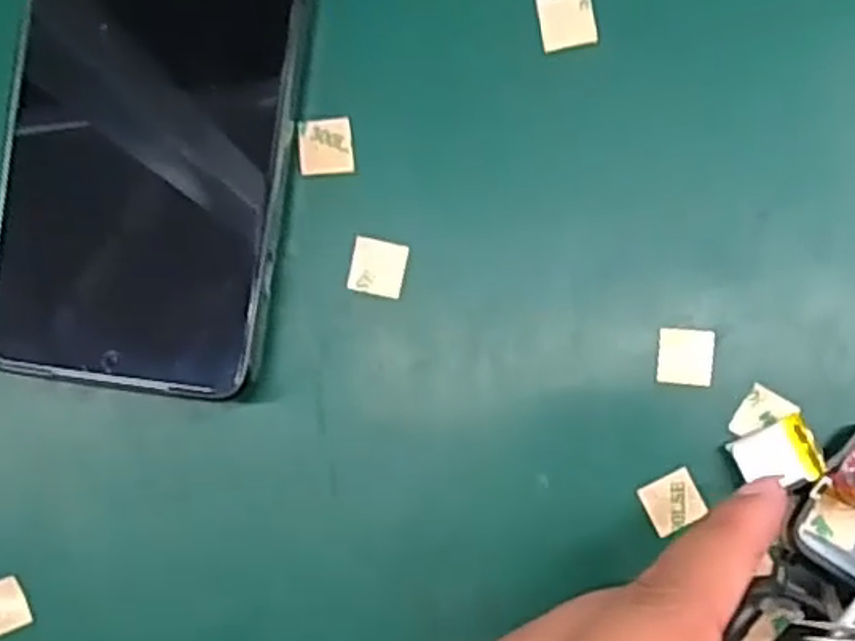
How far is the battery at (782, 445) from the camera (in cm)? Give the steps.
Edge pixels: (741, 479), (816, 443)
Actual size ≈ 2.3 cm
Size in the image = sqrt((816 - 741)^2 + (479 - 443)^2) = 83 px
Focal length ≈ 940 px
Distance from the camera = focal length * actual size / size in the image = 940 * 2.3 / 83 = 26.0 cm
